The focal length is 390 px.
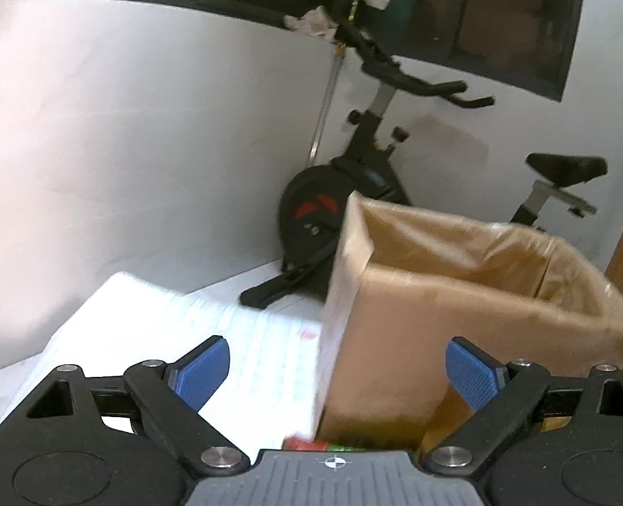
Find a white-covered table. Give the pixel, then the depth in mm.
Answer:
(161,329), 493 mm

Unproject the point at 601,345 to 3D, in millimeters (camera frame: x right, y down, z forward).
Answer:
(258, 86, 276)

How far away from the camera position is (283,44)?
125.5 centimetres

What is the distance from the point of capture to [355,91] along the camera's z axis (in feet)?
4.88

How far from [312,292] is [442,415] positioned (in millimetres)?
1184

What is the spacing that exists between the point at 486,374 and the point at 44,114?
1.01 meters

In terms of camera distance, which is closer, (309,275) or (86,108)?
(86,108)

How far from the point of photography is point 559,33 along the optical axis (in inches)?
38.51

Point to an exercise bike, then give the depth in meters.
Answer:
(371, 187), 1.224 meters

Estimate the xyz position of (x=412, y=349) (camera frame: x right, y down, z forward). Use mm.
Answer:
(77, 74, 290)

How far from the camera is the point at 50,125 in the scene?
0.77 meters

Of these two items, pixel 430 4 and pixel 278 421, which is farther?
pixel 430 4

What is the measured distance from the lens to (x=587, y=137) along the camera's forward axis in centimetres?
97.3

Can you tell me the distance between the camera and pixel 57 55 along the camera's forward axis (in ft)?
2.30

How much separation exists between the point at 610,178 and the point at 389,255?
98.3cm

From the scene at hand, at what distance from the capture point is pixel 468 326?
0.28 m

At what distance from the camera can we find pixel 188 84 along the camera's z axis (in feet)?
3.42

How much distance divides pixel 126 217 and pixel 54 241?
9.23 inches

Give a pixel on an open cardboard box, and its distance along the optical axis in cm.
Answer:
[479,319], 27.3 cm
